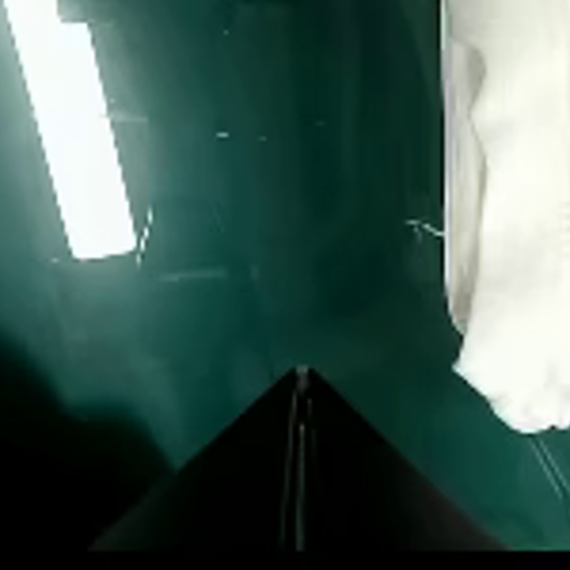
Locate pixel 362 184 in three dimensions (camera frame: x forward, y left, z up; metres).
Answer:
(0.336, -0.029, 0.037)

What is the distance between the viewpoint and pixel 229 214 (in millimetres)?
337

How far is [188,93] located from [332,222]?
7.3 centimetres

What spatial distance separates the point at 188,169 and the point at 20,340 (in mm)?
96

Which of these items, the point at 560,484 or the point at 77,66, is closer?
the point at 77,66

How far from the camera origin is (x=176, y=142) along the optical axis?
0.322m

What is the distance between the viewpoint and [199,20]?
30.2cm

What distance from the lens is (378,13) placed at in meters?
0.306

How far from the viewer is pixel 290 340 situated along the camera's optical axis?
367 millimetres

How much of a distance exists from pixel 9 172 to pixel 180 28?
8.0 cm

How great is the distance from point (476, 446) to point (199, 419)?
123mm

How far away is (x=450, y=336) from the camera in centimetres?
37.3

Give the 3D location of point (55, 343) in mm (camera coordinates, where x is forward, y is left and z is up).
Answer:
(357, 89, -23)

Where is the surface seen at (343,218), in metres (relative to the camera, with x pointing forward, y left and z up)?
(0.342, -0.022, 0.025)

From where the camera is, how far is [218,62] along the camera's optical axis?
1.015 ft

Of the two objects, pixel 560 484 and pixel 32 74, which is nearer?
pixel 32 74

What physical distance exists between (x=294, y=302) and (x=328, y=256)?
0.077 ft

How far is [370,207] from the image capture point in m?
0.341

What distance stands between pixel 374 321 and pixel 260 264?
53 mm

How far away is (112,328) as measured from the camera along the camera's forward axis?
0.356 meters
